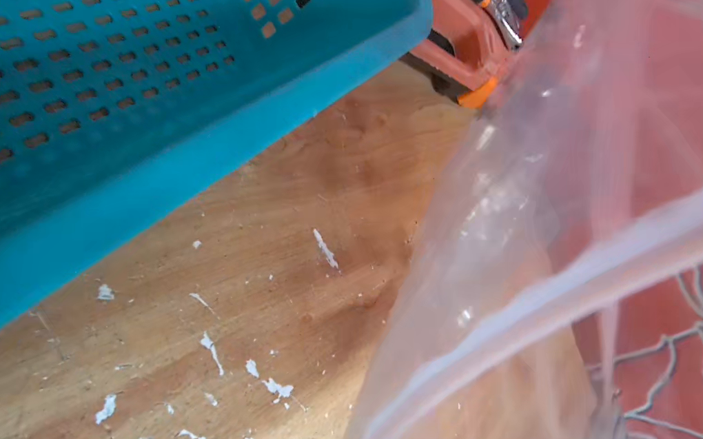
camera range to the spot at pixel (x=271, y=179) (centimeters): 27.8
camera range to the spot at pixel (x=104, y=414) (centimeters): 17.6
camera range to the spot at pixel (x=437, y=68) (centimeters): 42.2
